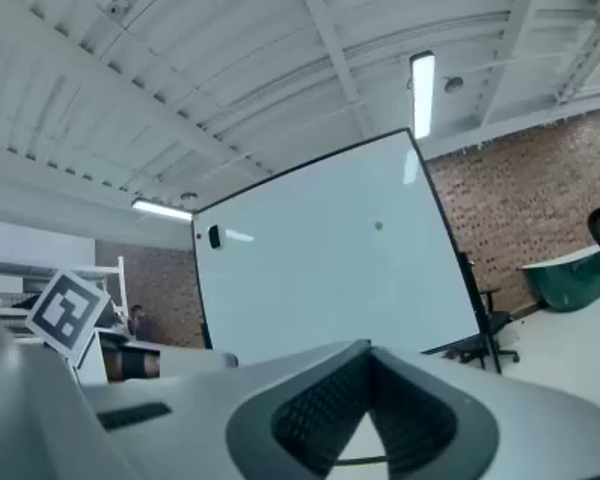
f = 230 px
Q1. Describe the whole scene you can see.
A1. A large whiteboard with a dark frame stands in a room with brick walls and a white ceiling with exposed beams. Lit ceiling lights hang overhead, and a black-and-white square marker is on the left. The gripper's dark fingers are visible at the bottom, and there is a dark green object on the right.

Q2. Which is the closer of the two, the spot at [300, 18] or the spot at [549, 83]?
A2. The spot at [300, 18].

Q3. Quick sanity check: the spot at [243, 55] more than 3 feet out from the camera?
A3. Yes.

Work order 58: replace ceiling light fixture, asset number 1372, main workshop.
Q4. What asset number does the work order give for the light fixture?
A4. The asset number is 1372.

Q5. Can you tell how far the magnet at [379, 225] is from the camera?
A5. 2.8 feet.

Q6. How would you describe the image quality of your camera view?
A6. Slightly soft, with wide-angle distortion

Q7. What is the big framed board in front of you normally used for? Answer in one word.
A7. Writing

